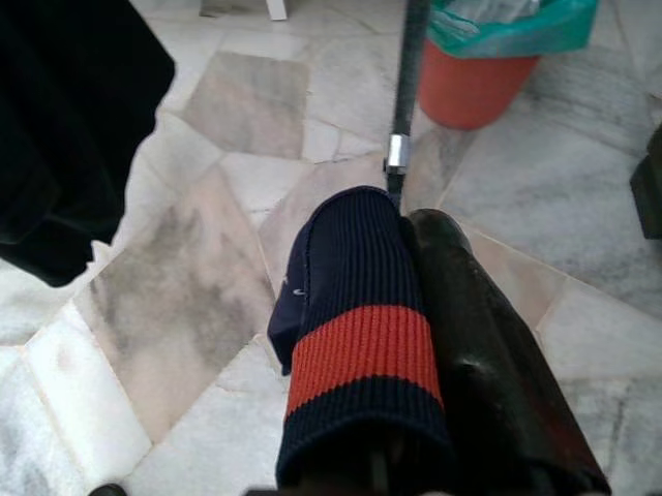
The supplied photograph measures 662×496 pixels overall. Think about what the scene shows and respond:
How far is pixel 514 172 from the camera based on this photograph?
0.826 m

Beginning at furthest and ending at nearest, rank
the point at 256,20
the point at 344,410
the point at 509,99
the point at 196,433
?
the point at 256,20 → the point at 509,99 → the point at 196,433 → the point at 344,410

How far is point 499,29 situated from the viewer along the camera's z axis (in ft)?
1.872

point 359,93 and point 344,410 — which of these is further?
point 359,93

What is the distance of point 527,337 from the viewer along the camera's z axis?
0.077 meters

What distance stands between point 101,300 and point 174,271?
0.468ft

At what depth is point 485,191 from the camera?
812 mm

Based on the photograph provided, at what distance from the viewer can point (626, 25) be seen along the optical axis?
920mm

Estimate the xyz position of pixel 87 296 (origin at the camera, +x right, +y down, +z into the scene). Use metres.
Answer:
(-0.459, 0.099, 0.782)

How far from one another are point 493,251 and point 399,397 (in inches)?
29.06

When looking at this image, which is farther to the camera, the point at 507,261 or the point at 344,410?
the point at 507,261

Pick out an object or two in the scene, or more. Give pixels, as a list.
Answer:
- navy-and-red garment [358,350]

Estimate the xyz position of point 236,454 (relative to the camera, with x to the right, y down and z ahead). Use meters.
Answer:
(-0.153, 0.337, 0.666)

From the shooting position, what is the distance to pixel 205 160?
2.854 ft

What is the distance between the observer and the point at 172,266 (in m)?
0.790

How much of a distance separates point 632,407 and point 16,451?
3.281ft

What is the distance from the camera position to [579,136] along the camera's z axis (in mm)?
846

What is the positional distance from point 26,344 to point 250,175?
0.516 meters
